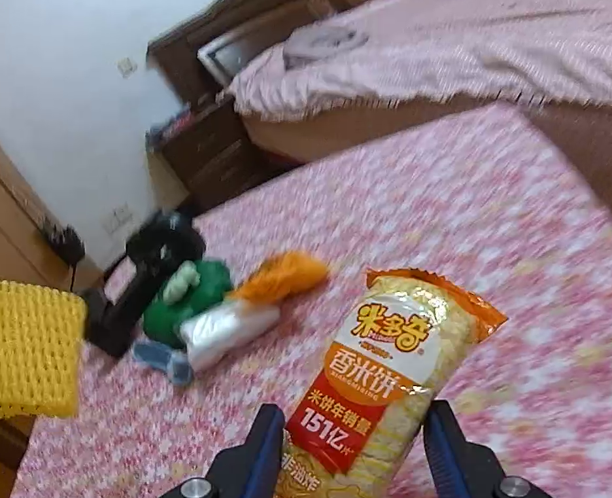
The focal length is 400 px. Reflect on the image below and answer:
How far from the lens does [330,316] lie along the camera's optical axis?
258 millimetres

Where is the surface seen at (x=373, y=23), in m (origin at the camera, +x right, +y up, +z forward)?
(0.288, 1.112, 1.725)

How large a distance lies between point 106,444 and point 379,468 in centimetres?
28.2

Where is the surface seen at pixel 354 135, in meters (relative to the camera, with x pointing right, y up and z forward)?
(0.139, 0.347, 1.185)

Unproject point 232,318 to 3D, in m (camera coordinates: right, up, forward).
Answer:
(-0.050, -0.046, 0.267)

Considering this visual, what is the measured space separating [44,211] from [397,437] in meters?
2.162

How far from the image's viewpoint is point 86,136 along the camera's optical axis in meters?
1.866

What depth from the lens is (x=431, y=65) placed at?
34.24 inches

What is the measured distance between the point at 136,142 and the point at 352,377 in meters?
2.216

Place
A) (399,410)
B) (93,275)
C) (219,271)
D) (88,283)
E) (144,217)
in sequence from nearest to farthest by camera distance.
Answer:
(399,410) → (219,271) → (88,283) → (93,275) → (144,217)

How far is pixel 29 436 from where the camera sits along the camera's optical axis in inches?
23.42

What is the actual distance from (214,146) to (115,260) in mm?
877

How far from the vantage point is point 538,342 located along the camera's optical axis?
0.168 meters

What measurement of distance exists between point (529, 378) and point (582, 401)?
29 millimetres

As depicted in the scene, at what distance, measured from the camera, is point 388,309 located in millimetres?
116

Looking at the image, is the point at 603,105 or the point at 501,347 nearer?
the point at 501,347

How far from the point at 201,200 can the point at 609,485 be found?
1.963 metres

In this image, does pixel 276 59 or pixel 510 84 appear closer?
pixel 510 84

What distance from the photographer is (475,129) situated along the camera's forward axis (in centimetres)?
36.5

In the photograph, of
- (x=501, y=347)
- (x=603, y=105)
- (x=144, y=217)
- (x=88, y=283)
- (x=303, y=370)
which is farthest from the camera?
(x=144, y=217)

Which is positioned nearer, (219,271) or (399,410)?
(399,410)

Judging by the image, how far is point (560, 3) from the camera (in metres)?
0.936

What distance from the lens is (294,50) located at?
5.134 ft
